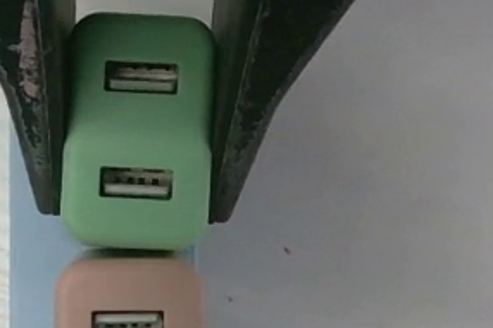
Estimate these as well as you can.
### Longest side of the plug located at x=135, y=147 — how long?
about 39 millimeters

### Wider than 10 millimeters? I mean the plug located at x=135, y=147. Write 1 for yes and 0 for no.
1

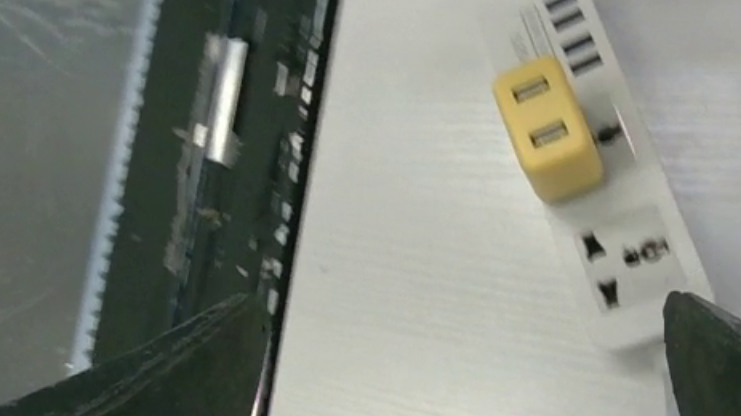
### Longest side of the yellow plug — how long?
about 51 millimeters

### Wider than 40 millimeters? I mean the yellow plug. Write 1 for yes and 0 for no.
0

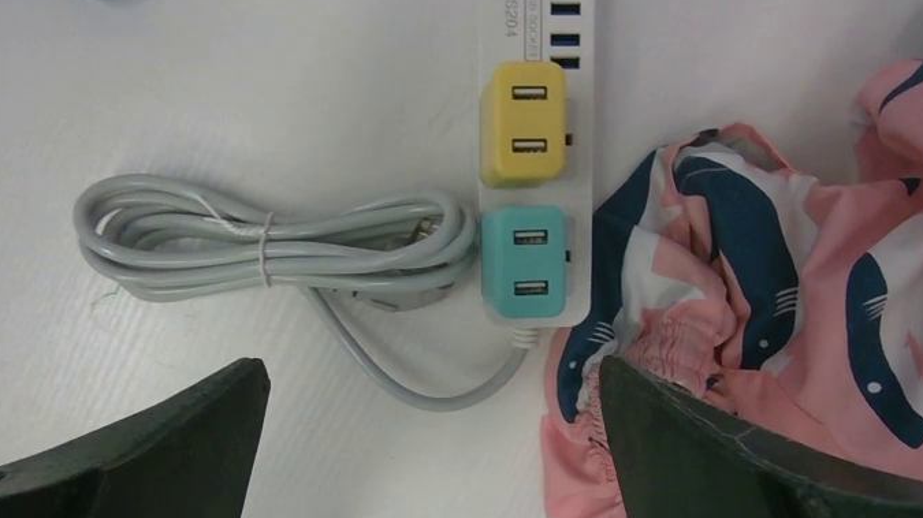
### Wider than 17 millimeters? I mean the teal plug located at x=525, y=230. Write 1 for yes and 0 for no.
1

